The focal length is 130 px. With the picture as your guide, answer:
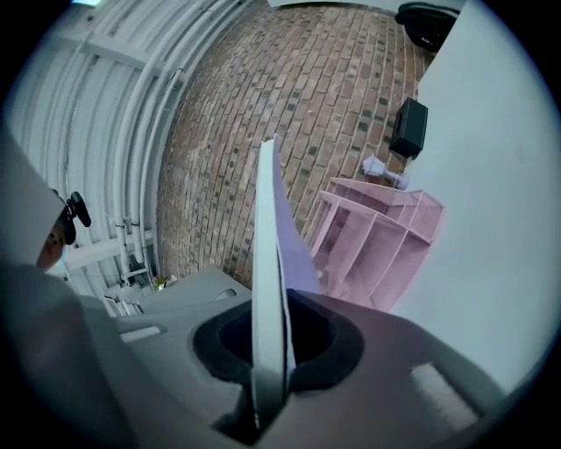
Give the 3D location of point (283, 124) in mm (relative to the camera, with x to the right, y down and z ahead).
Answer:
(19, -489, 561)

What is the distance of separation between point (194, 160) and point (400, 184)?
1.184 m

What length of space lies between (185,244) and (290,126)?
3.783 feet

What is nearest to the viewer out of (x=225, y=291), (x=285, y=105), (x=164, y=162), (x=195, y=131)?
(x=225, y=291)

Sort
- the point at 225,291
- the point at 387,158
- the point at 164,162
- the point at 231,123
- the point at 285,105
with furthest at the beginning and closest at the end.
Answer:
the point at 164,162 → the point at 231,123 → the point at 285,105 → the point at 387,158 → the point at 225,291

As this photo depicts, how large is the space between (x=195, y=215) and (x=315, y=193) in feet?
2.740

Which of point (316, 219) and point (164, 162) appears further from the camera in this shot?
point (164, 162)

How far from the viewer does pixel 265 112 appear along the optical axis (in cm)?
58.0

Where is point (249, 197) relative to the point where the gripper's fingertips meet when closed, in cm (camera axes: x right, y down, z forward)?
(-15.4, -19.3, 58.4)

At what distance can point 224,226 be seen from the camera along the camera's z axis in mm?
785

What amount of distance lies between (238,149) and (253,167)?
0.490ft

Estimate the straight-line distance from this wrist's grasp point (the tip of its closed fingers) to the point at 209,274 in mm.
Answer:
760

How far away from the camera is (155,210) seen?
115.1 centimetres

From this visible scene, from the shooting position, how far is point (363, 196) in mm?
497

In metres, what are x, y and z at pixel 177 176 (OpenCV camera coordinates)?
(-0.839, -0.390, 0.904)

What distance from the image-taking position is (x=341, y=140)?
0.491 metres

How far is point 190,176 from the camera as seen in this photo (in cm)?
83.8

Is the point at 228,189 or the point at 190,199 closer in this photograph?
the point at 228,189

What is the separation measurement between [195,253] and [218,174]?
0.661 meters

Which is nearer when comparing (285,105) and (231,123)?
(285,105)

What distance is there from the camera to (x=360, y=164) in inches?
18.98

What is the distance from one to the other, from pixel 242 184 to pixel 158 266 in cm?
177.4

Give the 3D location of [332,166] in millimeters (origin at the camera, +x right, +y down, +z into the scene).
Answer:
(227, -250, 525)

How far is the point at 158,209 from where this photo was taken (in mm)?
1120

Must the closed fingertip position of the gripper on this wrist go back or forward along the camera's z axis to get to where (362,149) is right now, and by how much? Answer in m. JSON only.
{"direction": "forward", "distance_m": 0.361}

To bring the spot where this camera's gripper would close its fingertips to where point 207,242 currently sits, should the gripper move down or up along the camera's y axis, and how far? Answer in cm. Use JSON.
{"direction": "down", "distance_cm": 7.6}

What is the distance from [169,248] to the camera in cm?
113.5
